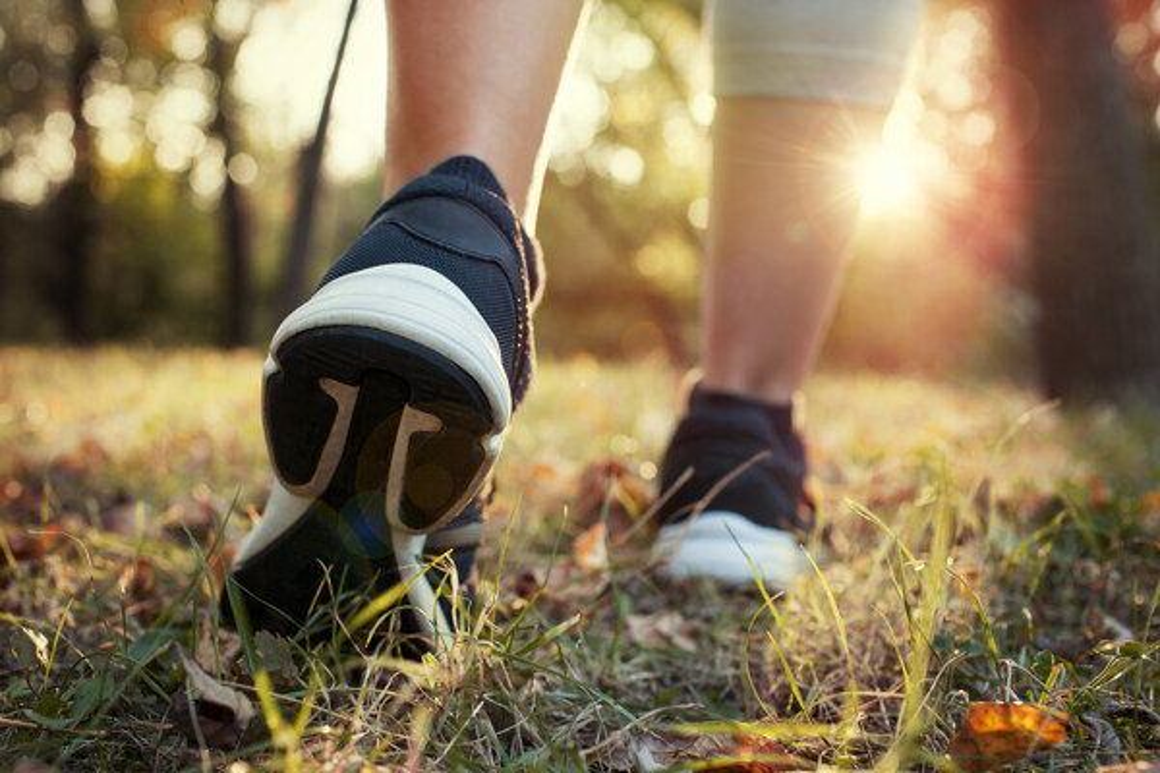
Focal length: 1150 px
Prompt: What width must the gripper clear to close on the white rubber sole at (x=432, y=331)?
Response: 0.088 m

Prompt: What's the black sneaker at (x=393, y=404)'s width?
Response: 0.093 m

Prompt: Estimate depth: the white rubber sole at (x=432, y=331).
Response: 0.402 m

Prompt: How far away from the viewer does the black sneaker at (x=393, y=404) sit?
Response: 0.417 m

